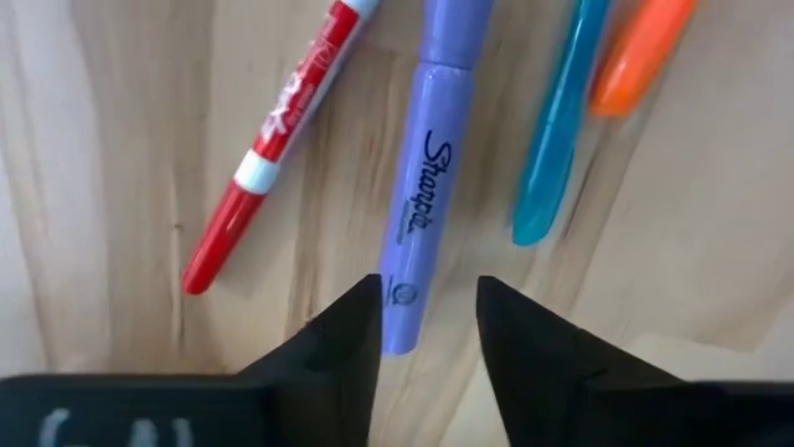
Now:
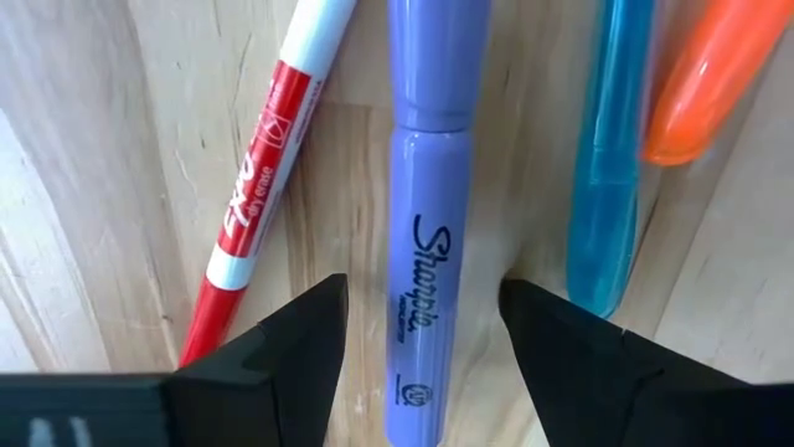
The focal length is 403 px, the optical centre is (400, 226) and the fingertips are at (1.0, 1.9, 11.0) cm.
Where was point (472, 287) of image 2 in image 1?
[454, 215]
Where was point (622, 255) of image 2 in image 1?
[559, 188]
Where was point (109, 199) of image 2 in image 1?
[150, 105]
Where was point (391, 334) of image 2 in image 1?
[391, 236]
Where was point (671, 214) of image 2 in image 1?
[604, 164]
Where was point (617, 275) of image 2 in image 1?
[552, 206]
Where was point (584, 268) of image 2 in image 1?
[530, 196]
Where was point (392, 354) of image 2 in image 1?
[390, 254]
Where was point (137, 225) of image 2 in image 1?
[170, 133]
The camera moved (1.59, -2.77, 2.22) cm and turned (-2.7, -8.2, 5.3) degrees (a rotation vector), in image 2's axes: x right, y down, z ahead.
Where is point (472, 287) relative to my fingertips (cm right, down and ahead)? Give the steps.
Match in image 1: (454, 215)
Lens distortion: small
Without the rotation = (454, 215) rotated by (2.7, 8.2, -5.3) degrees = (512, 187)
Disparity in y = 187 - 287 = -100 px
Pixels from centre = 187 - 226 = -39 px
Depth = (focal length * move down - pixels from centre * move ahead) / disparity = (403 * (-2.77) - (-39) * 2.22) / (-100) = (-1116.31 - (-86.58)) / (-100) = -1029.73 / (-100) = 10.3 cm
Right of the camera = (x - centre x) * depth / focal length = (472 - 400) * 10.3 / 403 = 1.8 cm
Down from the camera = (y - centre y) * depth / focal length = (287 - 226) * 10.3 / 403 = 1.6 cm
From the fingertips = (right, down, depth) - fingertips = (1.8, 1.6, 10.3) - (1.0, 1.9, 11.0) = (0.8, -0.3, -0.7) cm
If I closed now, would that point be between the fingertips? yes
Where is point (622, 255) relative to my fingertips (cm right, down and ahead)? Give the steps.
Match in image 1: (559, 188)
Lens distortion: small
Without the rotation = (559, 188) rotated by (2.7, 8.2, -5.3) degrees = (626, 147)
Disparity in y = 147 - 255 = -108 px
Pixels from centre = 147 - 226 = -79 px
Depth = (focal length * move down - pixels from centre * move ahead) / disparity = (403 * (-2.77) - (-79) * 2.22) / (-108) = (-1116.31 - (-175.38)) / (-108) = -940.93 / (-108) = 8.7 cm
Right of the camera = (x - centre x) * depth / focal length = (622 - 400) * 8.7 / 403 = 4.8 cm
Down from the camera = (y - centre y) * depth / focal length = (255 - 226) * 8.7 / 403 = 0.6 cm
From the fingertips = (right, down, depth) - fingertips = (4.8, 0.6, 8.7) - (1.0, 1.9, 11.0) = (3.8, -1.3, -2.3) cm
If I closed now, would that point be between the fingertips? no
